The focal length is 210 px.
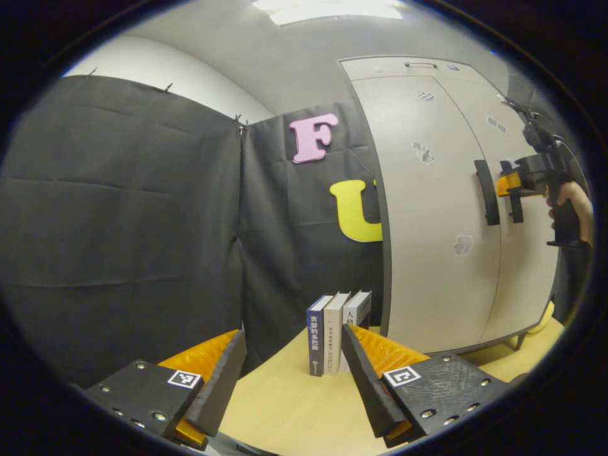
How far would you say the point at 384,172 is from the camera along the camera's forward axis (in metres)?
0.39

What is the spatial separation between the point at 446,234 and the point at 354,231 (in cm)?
59.4

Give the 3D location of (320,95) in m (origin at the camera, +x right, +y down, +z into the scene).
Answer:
(0.249, -1.907, 2.047)

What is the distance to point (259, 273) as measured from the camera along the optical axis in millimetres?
1025

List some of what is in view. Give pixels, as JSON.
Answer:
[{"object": "light wooden tabletop", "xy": [292, 411]}]

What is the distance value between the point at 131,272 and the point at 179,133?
71.5 cm

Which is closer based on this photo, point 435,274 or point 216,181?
point 435,274

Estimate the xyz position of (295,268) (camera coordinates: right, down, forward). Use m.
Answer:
(-0.042, 0.233, 1.012)

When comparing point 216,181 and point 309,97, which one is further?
point 309,97

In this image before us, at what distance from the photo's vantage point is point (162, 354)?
1.650 feet

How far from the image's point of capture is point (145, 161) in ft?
1.87

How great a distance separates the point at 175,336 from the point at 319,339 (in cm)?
59.0

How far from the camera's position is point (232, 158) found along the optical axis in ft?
3.37

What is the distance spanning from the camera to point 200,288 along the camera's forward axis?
29.72 inches

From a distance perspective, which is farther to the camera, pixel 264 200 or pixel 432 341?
pixel 264 200

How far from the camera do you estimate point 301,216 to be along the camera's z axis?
1.01 meters

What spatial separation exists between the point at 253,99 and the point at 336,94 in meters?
1.05

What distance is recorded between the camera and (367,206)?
91.3cm
